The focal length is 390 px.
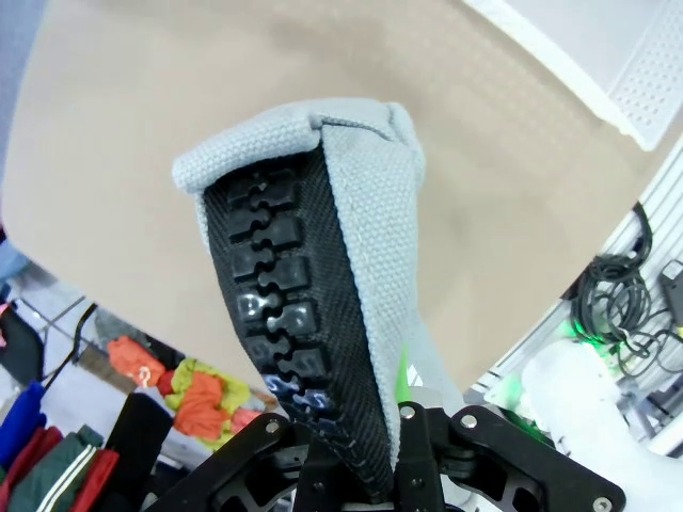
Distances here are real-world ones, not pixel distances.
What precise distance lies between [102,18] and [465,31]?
0.303 meters

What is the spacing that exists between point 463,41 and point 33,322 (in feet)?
7.443

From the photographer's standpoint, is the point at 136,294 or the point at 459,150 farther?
the point at 136,294

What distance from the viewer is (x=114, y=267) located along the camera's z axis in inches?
14.12

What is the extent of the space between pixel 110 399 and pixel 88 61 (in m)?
2.119

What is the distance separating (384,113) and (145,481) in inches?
57.39

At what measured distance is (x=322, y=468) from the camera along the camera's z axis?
0.083m

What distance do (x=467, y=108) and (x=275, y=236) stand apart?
268 mm

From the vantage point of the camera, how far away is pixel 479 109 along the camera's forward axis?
0.278m

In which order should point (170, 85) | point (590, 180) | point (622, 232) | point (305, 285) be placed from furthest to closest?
point (622, 232) > point (590, 180) > point (170, 85) > point (305, 285)

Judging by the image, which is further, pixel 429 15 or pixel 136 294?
pixel 136 294

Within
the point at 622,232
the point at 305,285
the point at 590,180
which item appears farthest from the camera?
the point at 622,232

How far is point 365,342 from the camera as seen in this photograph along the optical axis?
72mm

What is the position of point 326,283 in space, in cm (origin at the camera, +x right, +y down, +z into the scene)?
(-0.3, 0.3, 6.6)

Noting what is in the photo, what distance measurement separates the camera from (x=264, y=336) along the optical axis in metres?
0.068

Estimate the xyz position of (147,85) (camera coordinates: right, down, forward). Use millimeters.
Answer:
(-164, -149, 273)

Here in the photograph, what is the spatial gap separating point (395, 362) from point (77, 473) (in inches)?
49.04

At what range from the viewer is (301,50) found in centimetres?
26.2

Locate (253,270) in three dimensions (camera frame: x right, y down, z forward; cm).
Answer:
(-1.5, 0.1, 6.5)

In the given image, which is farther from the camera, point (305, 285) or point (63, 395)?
point (63, 395)

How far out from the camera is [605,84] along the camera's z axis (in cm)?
25.4

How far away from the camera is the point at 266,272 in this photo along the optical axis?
0.216 ft

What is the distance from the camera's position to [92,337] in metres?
1.470
